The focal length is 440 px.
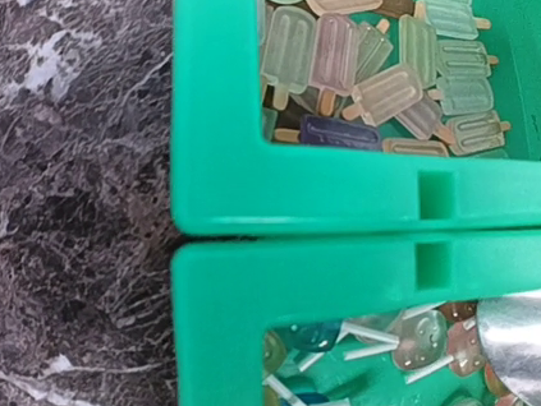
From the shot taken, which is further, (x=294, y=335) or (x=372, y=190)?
(x=294, y=335)

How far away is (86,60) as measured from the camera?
0.15 meters

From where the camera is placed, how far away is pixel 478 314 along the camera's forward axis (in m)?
0.14

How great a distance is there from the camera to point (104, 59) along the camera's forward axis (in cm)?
15.0

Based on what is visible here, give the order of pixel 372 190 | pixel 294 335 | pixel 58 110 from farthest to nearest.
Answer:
1. pixel 58 110
2. pixel 294 335
3. pixel 372 190

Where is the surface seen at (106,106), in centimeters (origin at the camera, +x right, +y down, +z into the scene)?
(-5.9, -3.6, 14.9)

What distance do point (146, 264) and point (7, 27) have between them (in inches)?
4.37

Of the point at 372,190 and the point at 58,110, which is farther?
the point at 58,110

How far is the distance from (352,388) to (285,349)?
0.03 m

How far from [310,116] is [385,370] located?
8.6 centimetres

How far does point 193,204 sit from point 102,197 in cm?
10.9

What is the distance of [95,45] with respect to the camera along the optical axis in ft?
0.49

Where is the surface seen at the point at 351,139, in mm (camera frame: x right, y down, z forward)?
(24, -19, 127)

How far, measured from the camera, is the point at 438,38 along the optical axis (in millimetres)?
152

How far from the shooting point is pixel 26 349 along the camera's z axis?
13.6 cm

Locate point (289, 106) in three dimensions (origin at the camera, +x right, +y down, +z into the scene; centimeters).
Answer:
(0.6, -2.8, 12.8)

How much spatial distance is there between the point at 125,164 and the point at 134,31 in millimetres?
52

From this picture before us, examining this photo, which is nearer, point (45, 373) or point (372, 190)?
point (372, 190)

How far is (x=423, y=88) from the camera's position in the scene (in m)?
0.15

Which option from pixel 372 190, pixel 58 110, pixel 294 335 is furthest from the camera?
pixel 58 110

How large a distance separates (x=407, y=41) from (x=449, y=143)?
0.128 feet

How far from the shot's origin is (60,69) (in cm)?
14.6

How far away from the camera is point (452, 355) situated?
143mm
